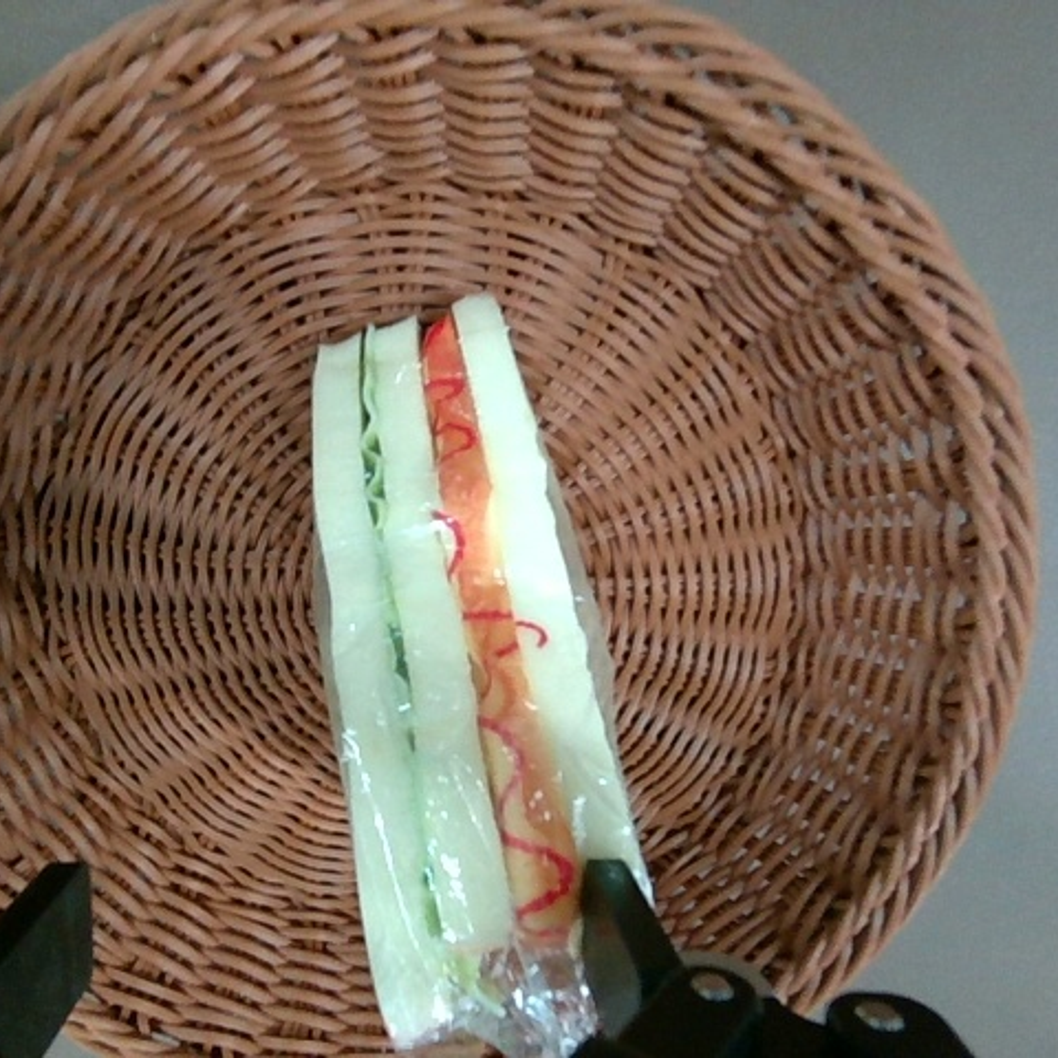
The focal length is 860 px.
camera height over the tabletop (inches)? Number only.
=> 9.7
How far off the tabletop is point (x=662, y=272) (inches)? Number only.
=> 0.6
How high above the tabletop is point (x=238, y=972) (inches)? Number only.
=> 1.2
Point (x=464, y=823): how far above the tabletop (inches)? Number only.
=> 4.6
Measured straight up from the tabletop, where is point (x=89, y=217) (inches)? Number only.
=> 1.5
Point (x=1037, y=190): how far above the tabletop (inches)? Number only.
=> 0.0
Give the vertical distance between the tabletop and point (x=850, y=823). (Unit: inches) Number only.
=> 1.7
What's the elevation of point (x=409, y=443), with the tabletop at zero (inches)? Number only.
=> 2.4
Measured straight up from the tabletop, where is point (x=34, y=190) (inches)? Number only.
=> 2.0
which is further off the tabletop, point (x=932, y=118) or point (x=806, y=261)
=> point (x=806, y=261)
